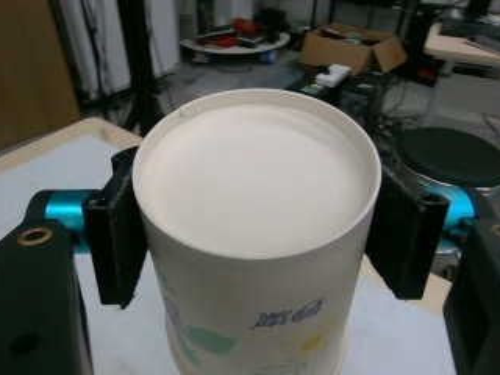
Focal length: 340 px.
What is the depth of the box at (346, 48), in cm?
243.7
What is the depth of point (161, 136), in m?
0.096
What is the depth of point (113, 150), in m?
0.628
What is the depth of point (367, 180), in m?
0.083
